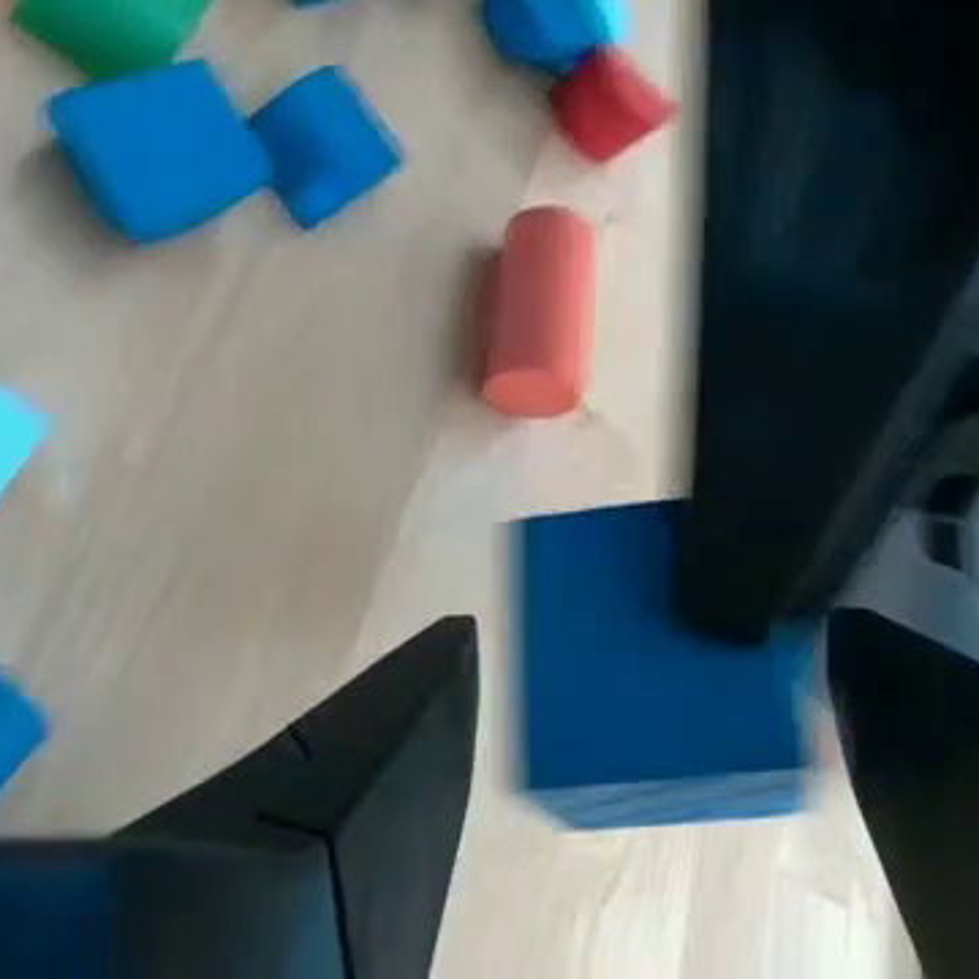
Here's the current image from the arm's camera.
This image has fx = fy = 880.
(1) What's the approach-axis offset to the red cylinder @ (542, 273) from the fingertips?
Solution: The red cylinder @ (542, 273) is 17.7 centimeters ahead.
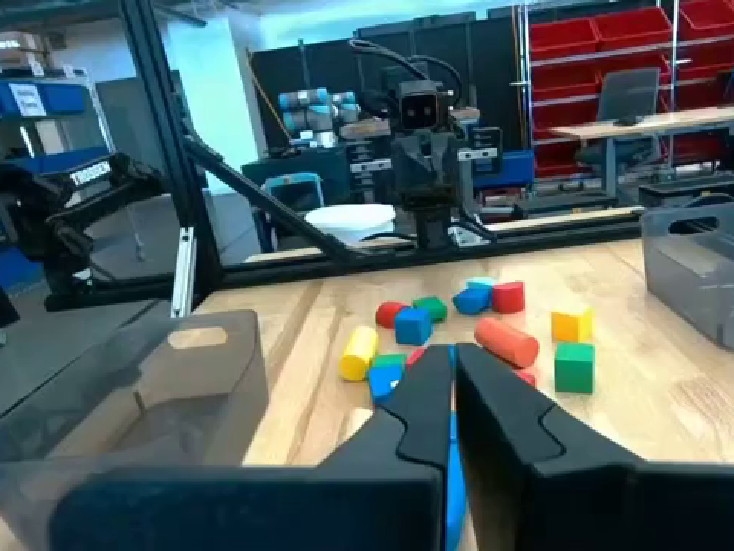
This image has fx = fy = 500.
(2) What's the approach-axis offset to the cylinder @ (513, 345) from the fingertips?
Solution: The cylinder @ (513, 345) is 29.9 centimeters ahead.
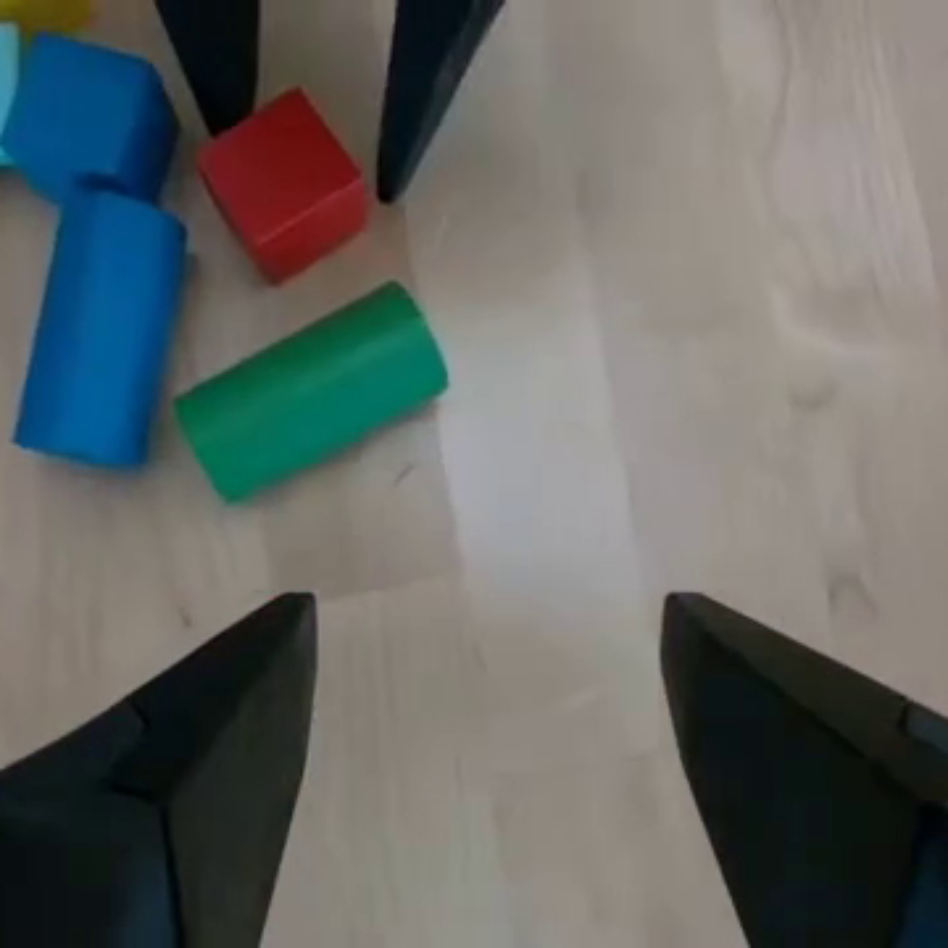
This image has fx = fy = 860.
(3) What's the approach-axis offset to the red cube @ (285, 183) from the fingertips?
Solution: The red cube @ (285, 183) is 12.3 centimeters ahead.
